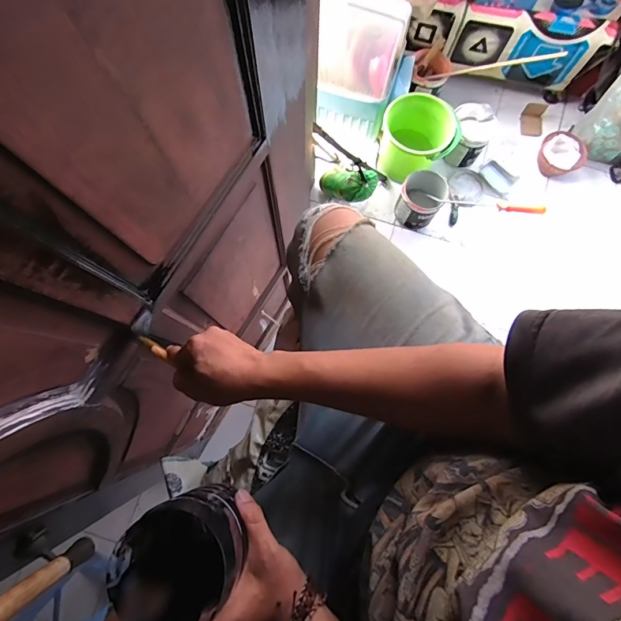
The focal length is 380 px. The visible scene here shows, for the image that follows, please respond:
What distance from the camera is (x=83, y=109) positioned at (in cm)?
26.4

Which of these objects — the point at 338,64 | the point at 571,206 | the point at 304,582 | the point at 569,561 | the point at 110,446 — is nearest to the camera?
the point at 569,561

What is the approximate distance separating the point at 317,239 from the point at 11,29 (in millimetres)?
347

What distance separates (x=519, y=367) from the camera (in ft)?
0.820

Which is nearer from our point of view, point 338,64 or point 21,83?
point 21,83

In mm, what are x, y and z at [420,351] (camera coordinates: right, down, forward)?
(93, 34, 323)

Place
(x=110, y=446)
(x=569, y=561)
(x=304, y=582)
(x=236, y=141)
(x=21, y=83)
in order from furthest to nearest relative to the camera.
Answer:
(x=110, y=446) > (x=236, y=141) > (x=304, y=582) > (x=21, y=83) > (x=569, y=561)

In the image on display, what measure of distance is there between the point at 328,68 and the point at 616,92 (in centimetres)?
113.3

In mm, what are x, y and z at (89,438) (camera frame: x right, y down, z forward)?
(-318, 184, 551)

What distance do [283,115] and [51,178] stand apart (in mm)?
354

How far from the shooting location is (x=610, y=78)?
5.215 feet

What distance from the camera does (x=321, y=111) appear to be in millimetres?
1661

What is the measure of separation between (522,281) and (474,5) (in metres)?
1.143

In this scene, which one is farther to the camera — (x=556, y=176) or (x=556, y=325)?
(x=556, y=176)

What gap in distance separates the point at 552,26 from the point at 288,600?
6.851ft

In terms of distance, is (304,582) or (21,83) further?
(304,582)

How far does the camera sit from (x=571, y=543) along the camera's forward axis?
0.193 meters

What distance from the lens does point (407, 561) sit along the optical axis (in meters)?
0.262

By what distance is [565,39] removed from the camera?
1.544m

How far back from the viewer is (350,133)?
5.563 ft

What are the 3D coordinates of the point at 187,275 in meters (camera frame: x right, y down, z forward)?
(-0.177, -0.051, 0.555)

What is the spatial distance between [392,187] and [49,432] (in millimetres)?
1554

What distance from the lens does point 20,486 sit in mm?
449
